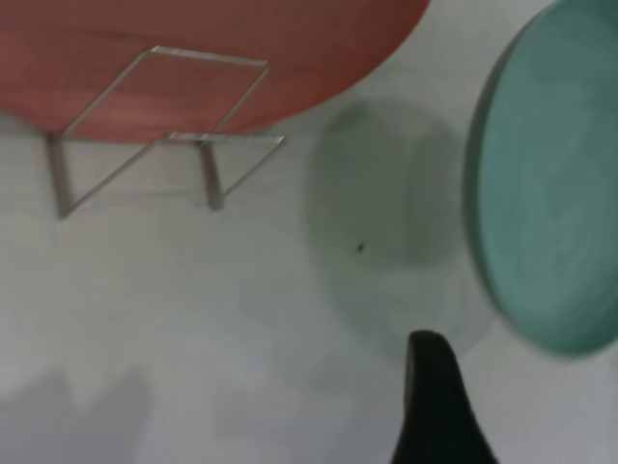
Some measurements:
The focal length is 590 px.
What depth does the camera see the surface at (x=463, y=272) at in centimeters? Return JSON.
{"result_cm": 31.3}
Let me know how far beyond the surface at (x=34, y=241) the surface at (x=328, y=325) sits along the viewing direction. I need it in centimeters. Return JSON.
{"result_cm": 4.7}
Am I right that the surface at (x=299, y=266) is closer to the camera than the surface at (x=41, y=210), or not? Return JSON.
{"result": false}
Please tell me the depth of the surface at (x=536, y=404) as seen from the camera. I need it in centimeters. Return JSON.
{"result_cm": 31.4}
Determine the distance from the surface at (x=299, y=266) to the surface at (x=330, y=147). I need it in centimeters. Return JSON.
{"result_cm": 6.3}
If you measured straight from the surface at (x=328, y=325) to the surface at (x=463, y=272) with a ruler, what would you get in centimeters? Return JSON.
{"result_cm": 8.4}
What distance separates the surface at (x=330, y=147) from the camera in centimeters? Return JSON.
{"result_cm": 29.4}
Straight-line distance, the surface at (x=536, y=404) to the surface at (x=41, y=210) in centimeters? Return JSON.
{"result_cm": 25.6}
